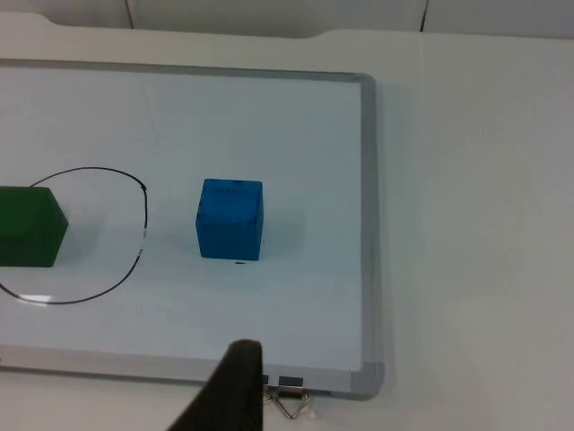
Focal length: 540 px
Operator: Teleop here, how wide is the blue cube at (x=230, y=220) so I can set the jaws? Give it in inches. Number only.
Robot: 2.1
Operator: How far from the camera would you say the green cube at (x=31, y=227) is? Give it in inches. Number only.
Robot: 17.1
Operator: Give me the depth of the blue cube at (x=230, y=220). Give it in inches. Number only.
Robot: 17.0
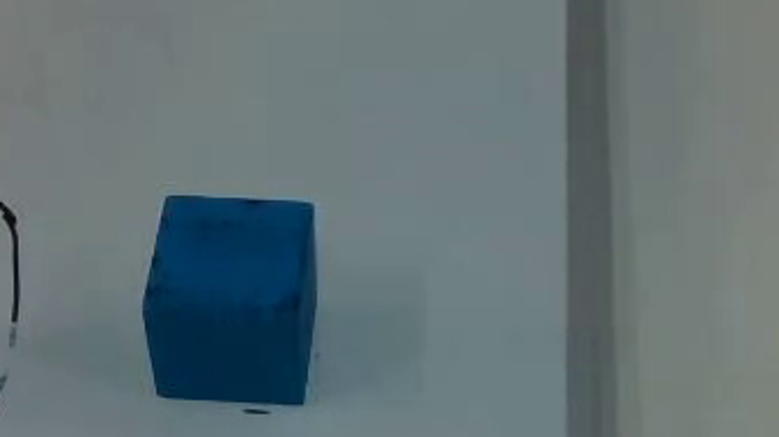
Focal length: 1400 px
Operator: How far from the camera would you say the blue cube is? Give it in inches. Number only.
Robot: 17.0
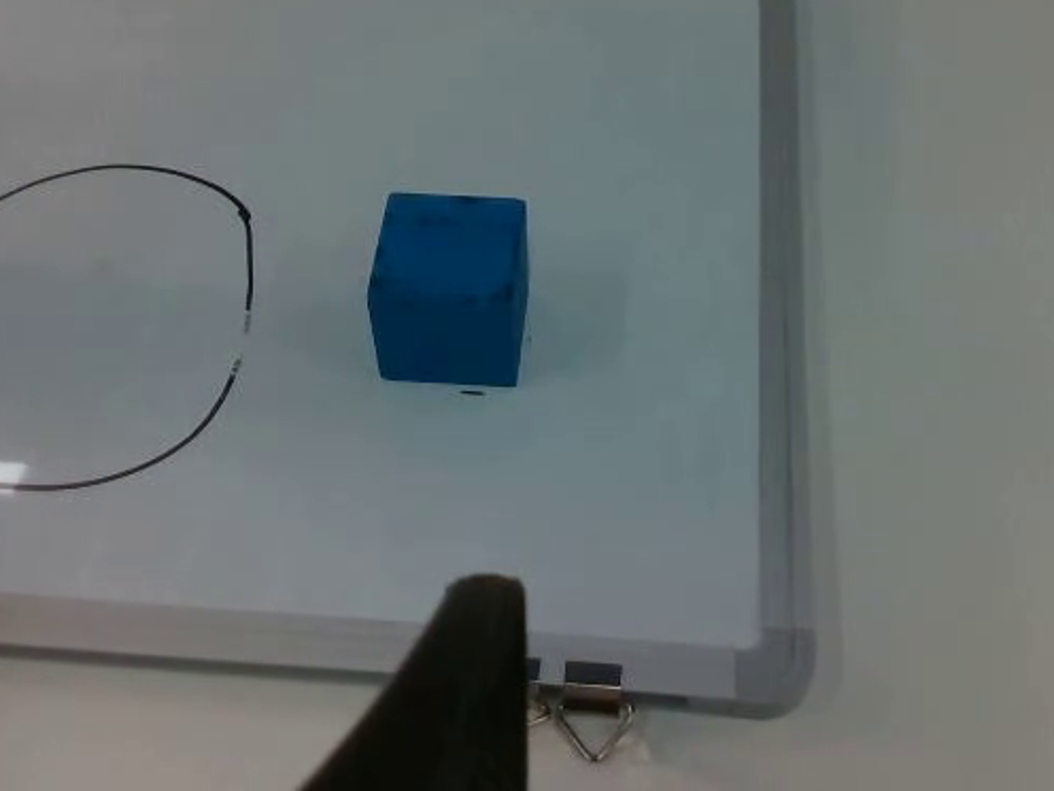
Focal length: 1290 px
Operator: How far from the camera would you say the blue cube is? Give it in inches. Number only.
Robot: 17.0
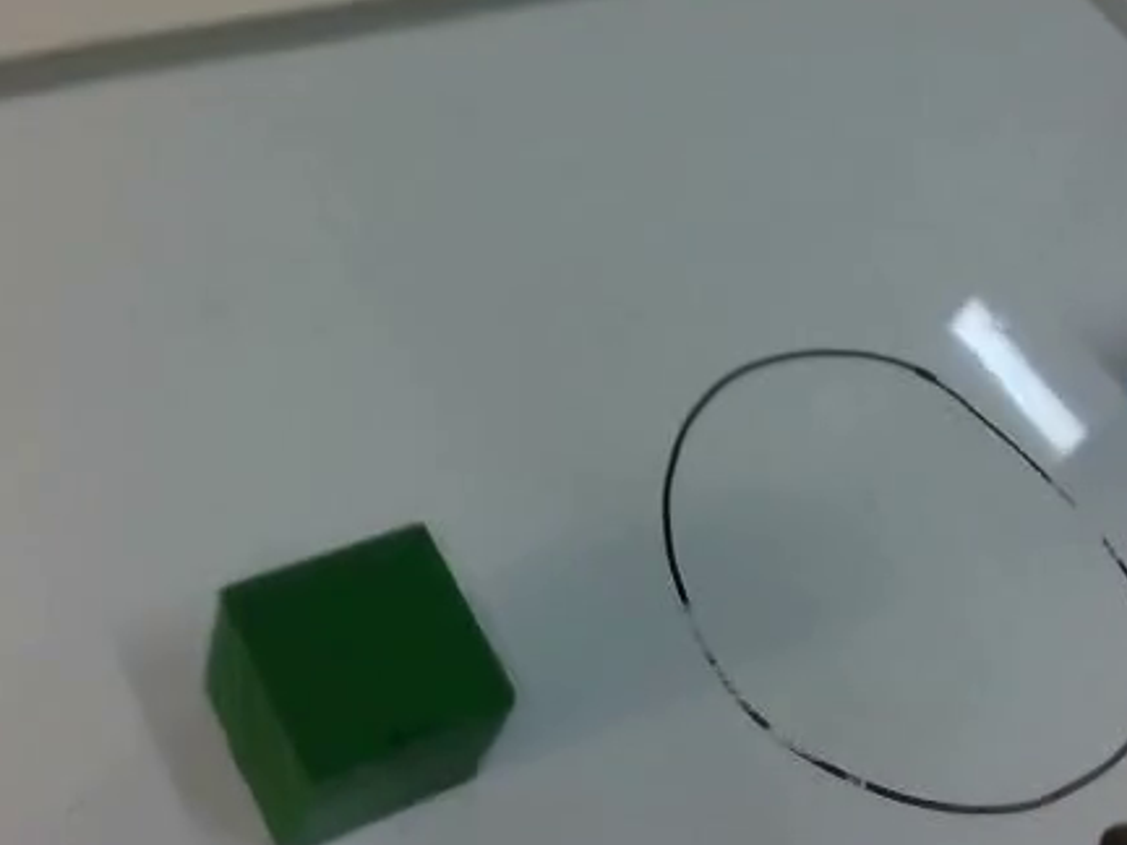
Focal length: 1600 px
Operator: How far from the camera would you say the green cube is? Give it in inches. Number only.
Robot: 13.1
